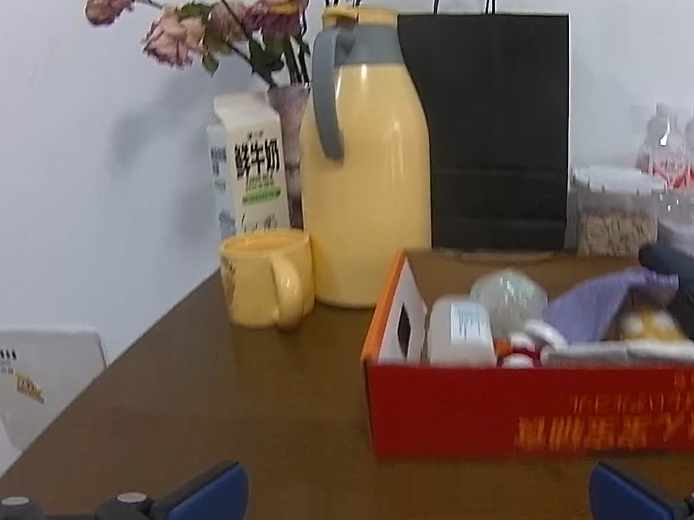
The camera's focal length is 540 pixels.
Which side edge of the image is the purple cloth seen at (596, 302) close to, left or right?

Right

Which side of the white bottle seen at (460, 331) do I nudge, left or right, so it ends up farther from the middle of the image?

Left

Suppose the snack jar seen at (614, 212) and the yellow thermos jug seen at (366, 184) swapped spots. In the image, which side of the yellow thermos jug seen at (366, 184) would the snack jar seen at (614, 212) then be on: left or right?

Left

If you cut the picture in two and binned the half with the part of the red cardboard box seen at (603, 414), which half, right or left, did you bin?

Right

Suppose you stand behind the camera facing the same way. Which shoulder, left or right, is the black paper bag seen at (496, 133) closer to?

Right

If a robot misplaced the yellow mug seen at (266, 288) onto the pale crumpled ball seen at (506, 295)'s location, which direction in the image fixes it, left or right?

Left

